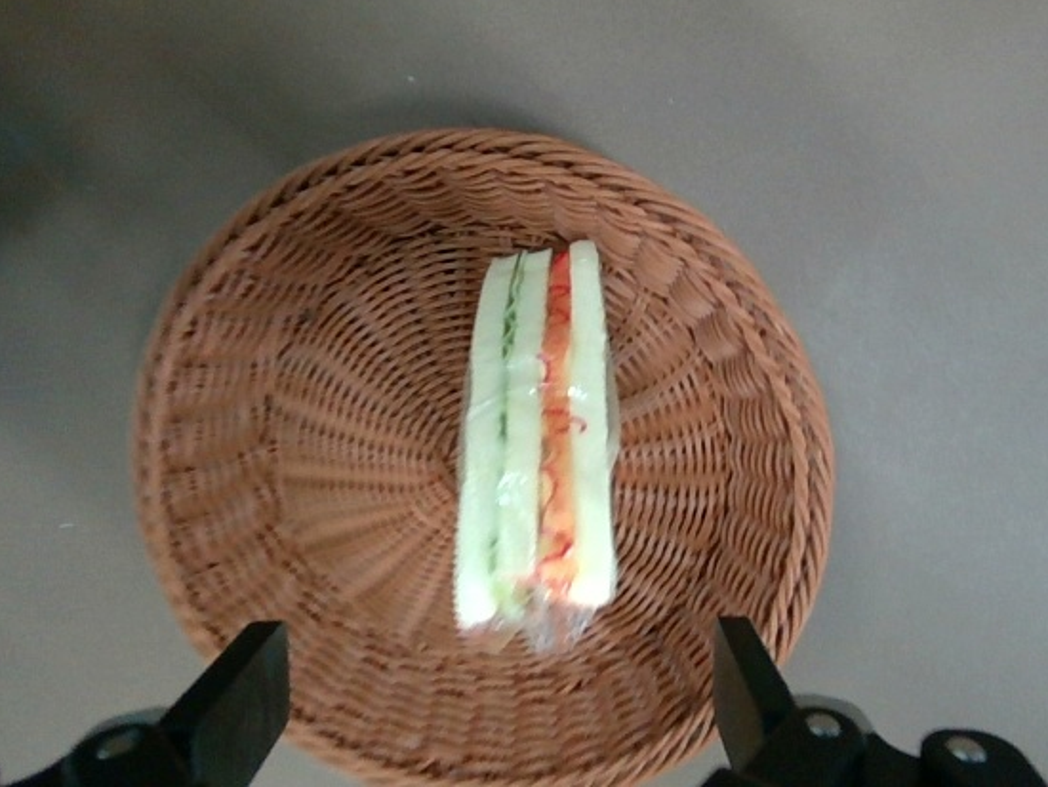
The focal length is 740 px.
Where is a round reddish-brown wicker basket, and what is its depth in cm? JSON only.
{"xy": [277, 443], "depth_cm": 33.3}
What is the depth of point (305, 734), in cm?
31.4
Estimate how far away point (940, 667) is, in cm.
35.6
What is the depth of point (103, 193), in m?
0.344
